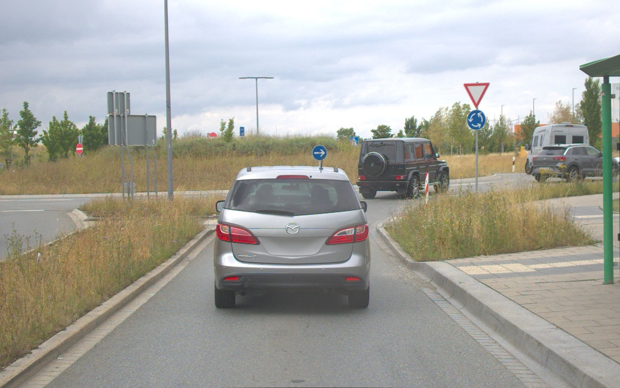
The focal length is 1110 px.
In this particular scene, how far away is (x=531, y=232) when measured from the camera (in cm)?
1794

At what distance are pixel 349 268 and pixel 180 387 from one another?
3.91 metres

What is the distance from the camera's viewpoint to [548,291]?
12.2 m

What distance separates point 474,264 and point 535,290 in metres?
3.57

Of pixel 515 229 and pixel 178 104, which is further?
pixel 178 104

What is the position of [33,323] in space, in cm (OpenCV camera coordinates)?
(-241, 116, 970)

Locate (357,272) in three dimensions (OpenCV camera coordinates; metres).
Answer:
(0.52, 0.86, 11.60)

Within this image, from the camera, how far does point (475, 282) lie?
1360cm

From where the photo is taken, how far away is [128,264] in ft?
46.4

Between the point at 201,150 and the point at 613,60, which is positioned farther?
the point at 201,150

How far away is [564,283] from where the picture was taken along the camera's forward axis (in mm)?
12866

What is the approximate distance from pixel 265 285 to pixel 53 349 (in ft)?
10.0

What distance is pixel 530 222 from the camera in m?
18.4

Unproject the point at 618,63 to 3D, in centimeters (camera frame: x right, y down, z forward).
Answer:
(314, -127, 1119)

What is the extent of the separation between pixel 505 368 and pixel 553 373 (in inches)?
21.0

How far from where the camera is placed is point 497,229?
17744 mm

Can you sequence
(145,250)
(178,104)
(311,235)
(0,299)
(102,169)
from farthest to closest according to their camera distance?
(102,169) > (178,104) > (145,250) > (311,235) > (0,299)

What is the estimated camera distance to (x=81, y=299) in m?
11.0

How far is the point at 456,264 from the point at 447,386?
836 centimetres

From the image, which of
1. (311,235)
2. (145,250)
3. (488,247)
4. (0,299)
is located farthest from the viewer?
(488,247)

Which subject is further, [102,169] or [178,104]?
[102,169]

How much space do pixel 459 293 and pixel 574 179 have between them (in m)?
25.8

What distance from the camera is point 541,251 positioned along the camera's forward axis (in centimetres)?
1759
